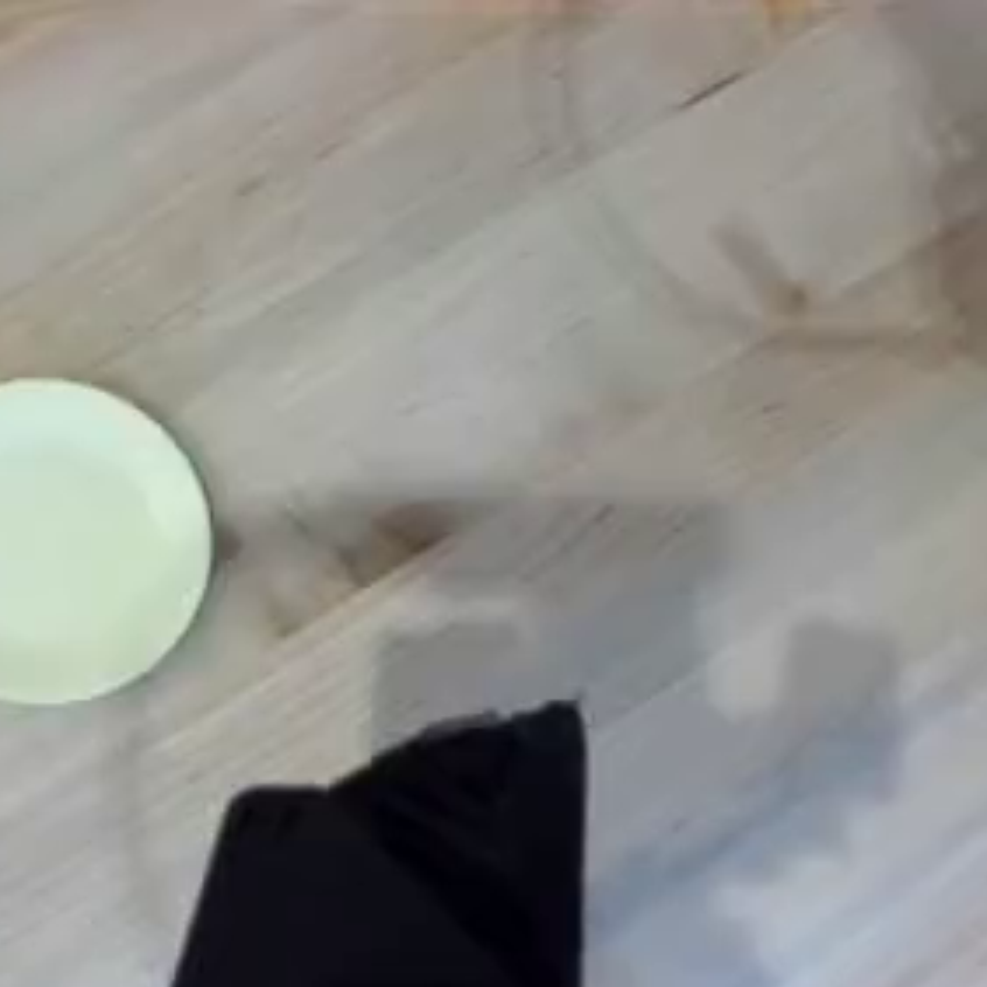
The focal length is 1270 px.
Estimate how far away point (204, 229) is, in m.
0.47
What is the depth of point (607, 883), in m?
0.48
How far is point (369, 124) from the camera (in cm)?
47.1
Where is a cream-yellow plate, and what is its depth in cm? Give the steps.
Location: (47, 544)
Edges: (45, 379), (45, 705)
Size in pixels = 705 - 379 = 326 px
Physical size ≈ 11.6 cm
Distance = focal length * physical size / size in pixels = 1270 * 11.6 / 326 = 45.2 cm
